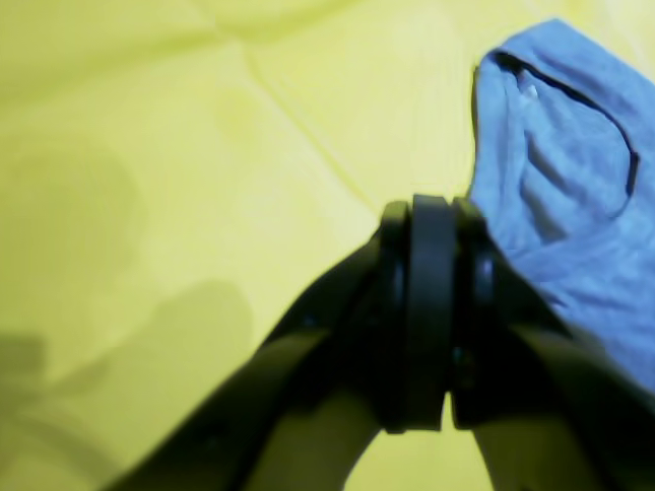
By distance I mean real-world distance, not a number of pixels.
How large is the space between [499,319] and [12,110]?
0.240 meters

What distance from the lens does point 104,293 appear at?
23.5cm

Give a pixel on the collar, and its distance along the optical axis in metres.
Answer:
(650, 174), 0.325 metres

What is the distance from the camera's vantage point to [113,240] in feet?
0.798

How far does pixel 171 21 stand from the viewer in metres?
0.288

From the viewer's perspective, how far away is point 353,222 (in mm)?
273

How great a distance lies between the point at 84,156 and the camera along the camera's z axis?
0.832 ft

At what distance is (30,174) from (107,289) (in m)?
0.057

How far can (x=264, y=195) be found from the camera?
26.7 cm

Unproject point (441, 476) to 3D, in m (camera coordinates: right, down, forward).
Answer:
(0.051, 0.103, 0.238)

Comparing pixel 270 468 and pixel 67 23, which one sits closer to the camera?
pixel 270 468

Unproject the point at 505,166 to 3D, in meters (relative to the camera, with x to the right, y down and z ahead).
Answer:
(0.104, -0.046, 0.310)

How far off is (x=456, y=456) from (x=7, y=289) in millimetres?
194

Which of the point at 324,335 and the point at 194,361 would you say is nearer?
the point at 324,335

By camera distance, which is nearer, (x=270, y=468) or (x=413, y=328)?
(x=270, y=468)

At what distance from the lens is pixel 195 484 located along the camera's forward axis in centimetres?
5.8

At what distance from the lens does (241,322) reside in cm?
24.3

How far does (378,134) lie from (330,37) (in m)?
0.063
